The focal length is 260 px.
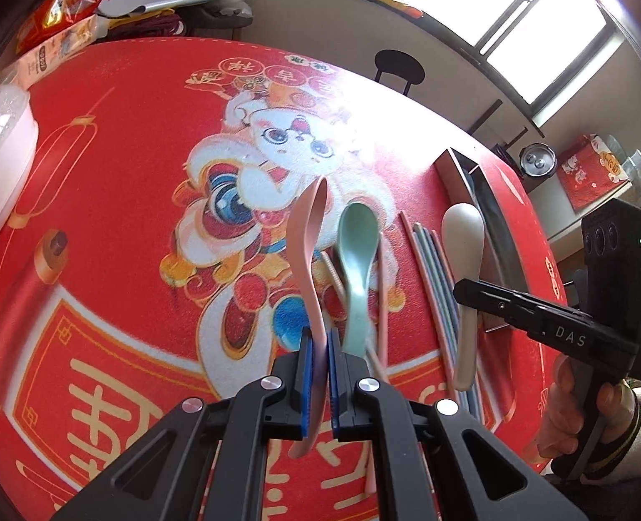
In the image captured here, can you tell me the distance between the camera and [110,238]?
142 millimetres

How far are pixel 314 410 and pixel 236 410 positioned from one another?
49 millimetres

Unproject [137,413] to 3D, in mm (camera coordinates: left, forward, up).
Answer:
(112, 105, -93)

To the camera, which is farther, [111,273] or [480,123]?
[480,123]

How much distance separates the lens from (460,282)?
6.51 inches

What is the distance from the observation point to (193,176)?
19.2cm

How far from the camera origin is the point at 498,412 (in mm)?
205

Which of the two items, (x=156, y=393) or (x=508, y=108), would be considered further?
(x=508, y=108)

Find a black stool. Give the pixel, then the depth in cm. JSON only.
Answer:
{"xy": [398, 71], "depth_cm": 76.8}

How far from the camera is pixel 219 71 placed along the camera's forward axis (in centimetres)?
27.8

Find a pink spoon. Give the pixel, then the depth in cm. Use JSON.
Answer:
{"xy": [308, 250], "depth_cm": 12.3}

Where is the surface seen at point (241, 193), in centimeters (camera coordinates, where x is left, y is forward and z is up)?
(6.6, 20.2, 5.6)

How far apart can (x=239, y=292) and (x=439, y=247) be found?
214 millimetres

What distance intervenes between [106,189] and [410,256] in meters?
0.290

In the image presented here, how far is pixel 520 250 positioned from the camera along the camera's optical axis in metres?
0.386

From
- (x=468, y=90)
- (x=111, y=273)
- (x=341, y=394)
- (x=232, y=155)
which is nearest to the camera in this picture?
(x=341, y=394)

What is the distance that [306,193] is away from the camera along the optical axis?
12.7 centimetres

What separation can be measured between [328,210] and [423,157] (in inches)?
9.13

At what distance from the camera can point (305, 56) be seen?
1.306 ft
